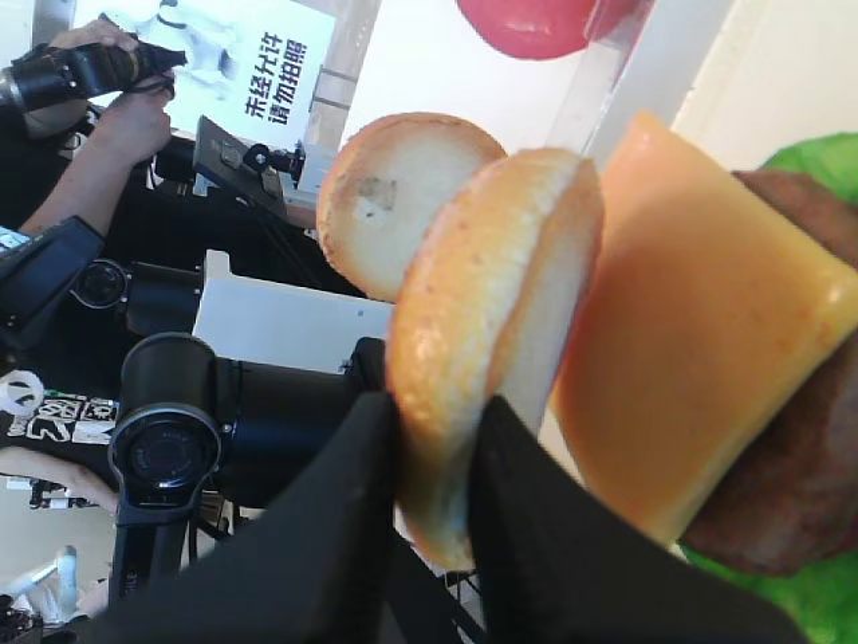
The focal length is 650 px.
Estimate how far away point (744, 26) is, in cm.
21.6
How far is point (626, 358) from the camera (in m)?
0.163
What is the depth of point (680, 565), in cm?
6.6
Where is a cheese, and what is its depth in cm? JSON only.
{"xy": [716, 307], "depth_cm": 14.0}
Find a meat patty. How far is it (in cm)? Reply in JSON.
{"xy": [782, 510], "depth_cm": 12.6}
